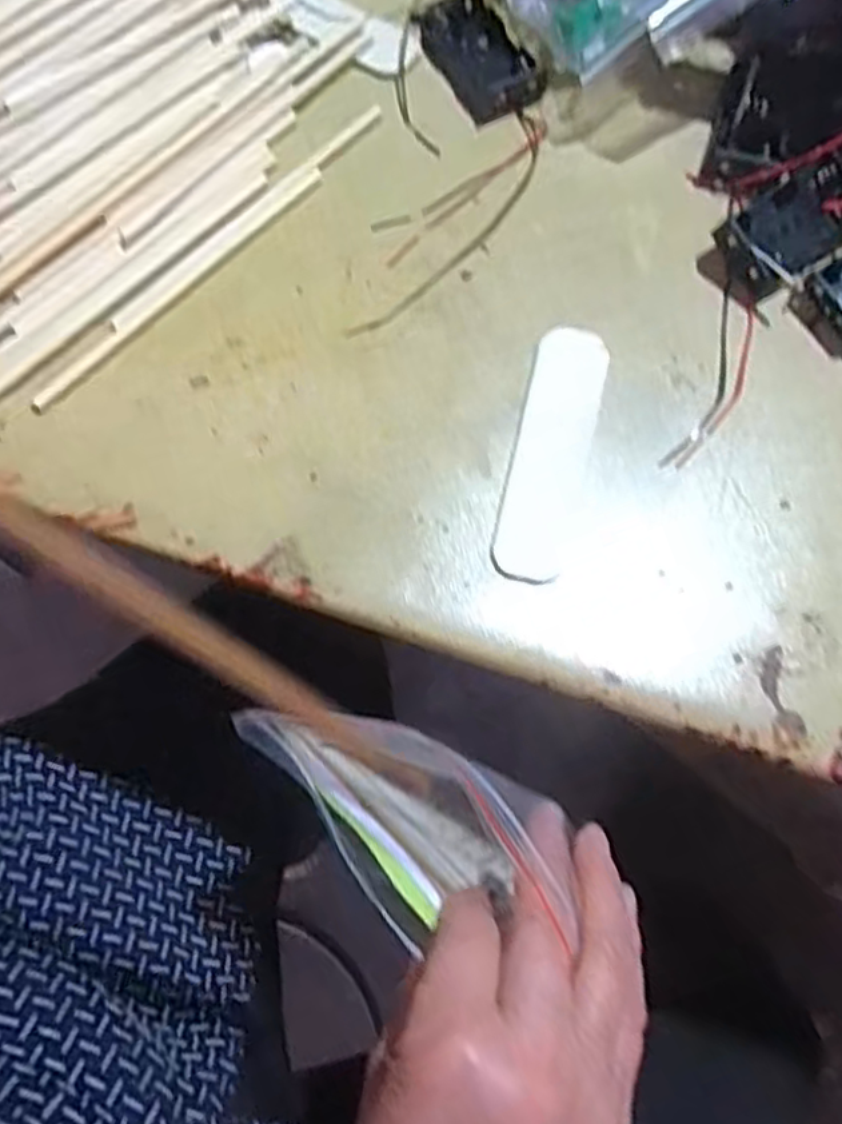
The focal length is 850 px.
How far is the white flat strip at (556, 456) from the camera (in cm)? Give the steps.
Endpoints: (580, 329), (523, 583)
Actual size ~ 9.7 cm
Size in the image = sqrt((580 - 523)**2 + (583 - 329)**2) = 260 px
Distance = focal length * actual size / size in the image = 850 * 9.7 / 260 = 31.7 cm
